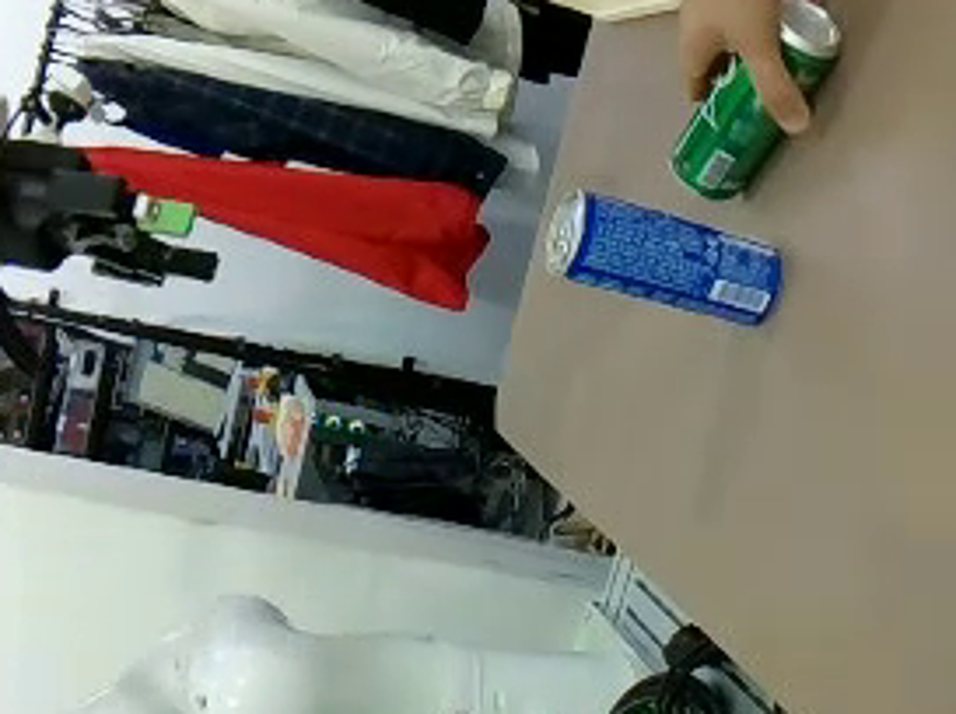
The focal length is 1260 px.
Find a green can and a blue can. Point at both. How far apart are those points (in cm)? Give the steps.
Green can: at (733, 134), depth ≈ 73.4 cm
Blue can: at (618, 246), depth ≈ 69.7 cm
Offset in the image plane ≈ 10.7 cm
Depth offset = 73.4 - 69.7 = 3.7 cm
Total distance = √(offset in the image plane² + depth offset²) = √(10.7² + 3.7²) = 11.3 cm
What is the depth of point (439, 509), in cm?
407.0
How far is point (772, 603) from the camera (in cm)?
68.6
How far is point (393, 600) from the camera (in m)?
2.231
